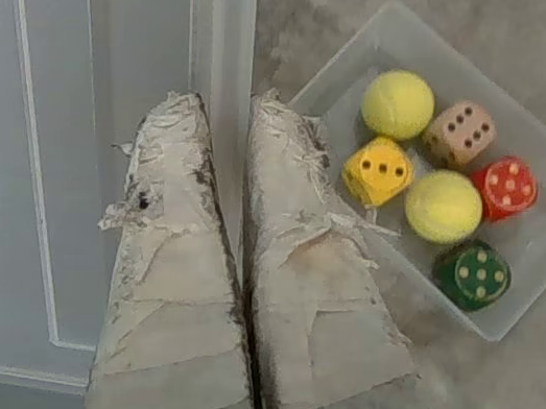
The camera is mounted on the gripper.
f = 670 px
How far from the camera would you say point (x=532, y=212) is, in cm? Its depth is about 65.8 cm.
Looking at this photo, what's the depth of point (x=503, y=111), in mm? It's roughly 674 mm from the lens.
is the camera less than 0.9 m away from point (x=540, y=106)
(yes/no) yes
